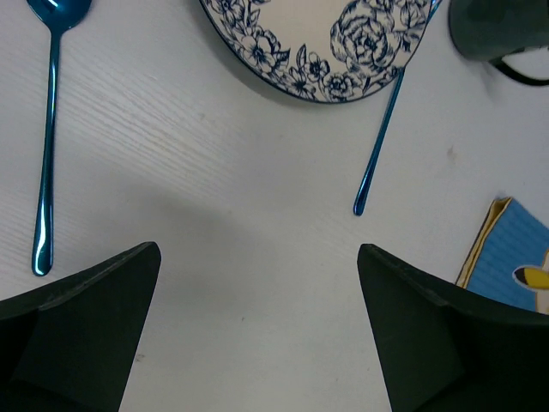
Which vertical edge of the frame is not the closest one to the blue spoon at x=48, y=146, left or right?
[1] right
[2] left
1

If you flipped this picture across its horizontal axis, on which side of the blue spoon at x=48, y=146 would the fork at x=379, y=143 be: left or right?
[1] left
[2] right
2

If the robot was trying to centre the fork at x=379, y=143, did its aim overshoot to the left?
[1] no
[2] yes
2

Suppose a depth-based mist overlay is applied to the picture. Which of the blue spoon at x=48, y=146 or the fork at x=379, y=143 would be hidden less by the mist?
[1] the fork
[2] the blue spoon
2

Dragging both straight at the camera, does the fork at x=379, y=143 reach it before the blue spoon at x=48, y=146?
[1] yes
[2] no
2

